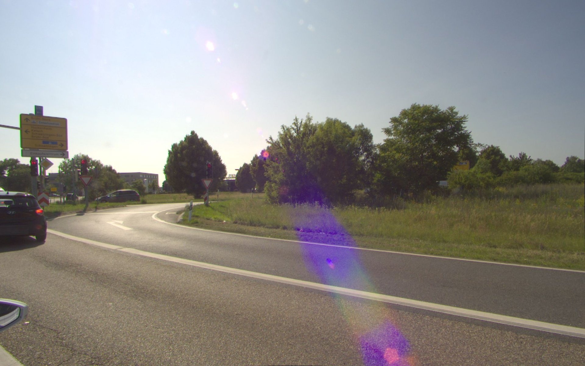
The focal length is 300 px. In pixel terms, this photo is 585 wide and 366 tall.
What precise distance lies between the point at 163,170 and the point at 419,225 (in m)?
44.5

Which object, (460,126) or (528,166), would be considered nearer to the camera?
(460,126)

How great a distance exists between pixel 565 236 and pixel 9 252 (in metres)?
15.7

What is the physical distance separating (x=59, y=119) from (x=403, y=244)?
2426 centimetres

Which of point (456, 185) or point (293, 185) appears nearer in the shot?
point (293, 185)

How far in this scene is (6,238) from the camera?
928 cm

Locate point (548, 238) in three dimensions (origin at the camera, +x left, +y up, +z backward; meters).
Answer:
(-8.03, -1.49, -9.40)

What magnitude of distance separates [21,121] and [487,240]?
1059 inches

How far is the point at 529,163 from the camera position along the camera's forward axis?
52245 millimetres

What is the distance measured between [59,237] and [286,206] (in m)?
12.3

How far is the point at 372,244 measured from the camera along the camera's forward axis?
8.66 metres

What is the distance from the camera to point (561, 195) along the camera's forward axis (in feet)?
67.8

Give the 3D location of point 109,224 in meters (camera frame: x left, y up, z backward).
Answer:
(8.09, -1.52, -13.20)

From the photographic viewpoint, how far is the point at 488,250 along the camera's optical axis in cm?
777

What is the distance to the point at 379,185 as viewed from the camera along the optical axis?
1228 inches

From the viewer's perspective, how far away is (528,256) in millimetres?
6969

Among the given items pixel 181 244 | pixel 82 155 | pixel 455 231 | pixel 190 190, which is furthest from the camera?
pixel 82 155

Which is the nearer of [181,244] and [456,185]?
[181,244]

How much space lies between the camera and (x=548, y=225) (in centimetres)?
1014

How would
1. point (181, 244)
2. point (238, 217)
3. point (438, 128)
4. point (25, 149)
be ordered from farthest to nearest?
1. point (438, 128)
2. point (25, 149)
3. point (238, 217)
4. point (181, 244)

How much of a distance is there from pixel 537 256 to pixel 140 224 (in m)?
14.2

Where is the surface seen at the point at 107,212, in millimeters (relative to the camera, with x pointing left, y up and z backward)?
(11963, -1474, -19289)

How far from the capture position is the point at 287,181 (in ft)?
74.2
